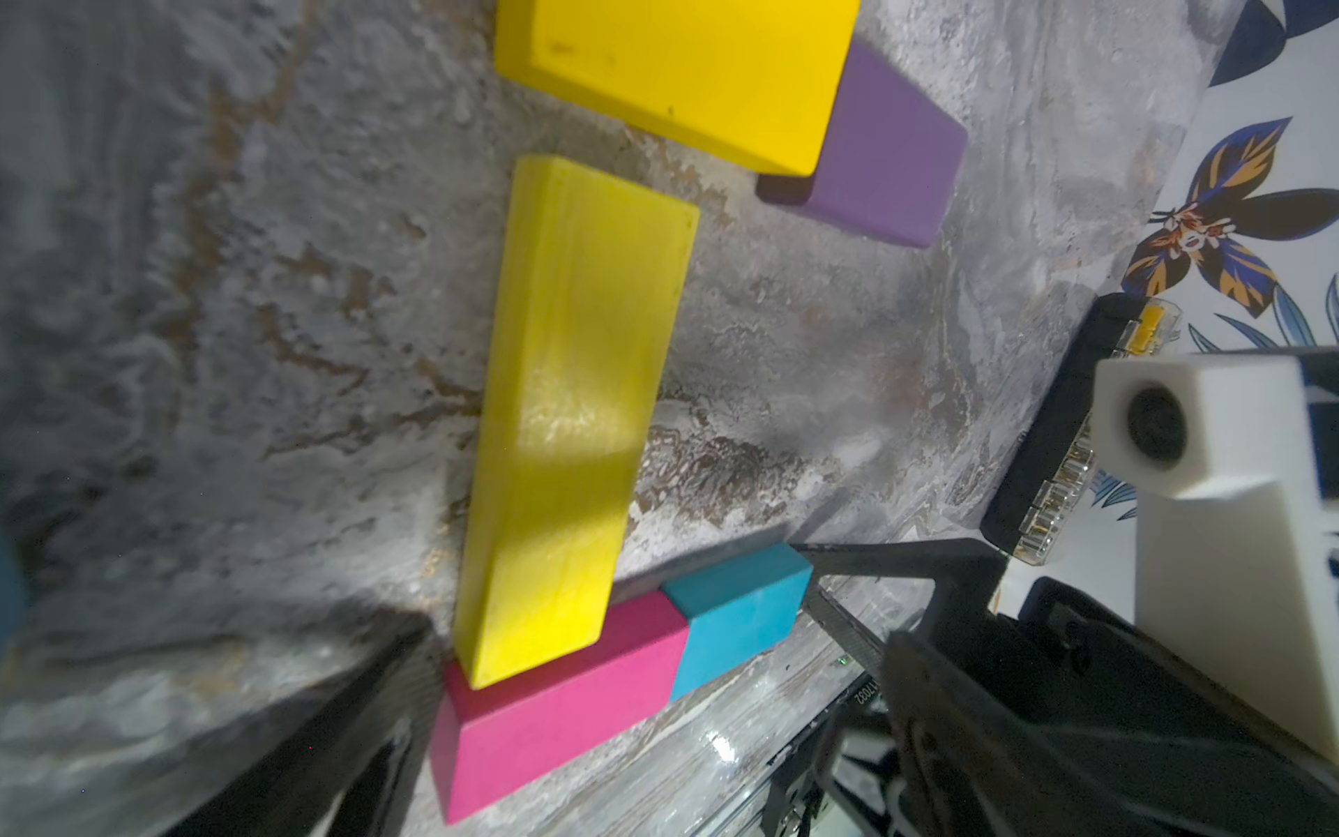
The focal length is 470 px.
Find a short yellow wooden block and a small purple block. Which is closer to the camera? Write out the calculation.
Short yellow wooden block: at (597, 257), depth ≈ 7.2 cm
Small purple block: at (876, 190), depth ≈ 10.9 cm
Compare the depths: 7.2 < 10.9
Answer: short yellow wooden block
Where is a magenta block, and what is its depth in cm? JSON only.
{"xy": [518, 727], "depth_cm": 10.0}
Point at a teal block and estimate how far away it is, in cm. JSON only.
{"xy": [736, 602], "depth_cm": 13.9}
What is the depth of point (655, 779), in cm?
18.1
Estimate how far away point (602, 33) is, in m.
0.061
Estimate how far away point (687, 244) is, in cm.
8.1
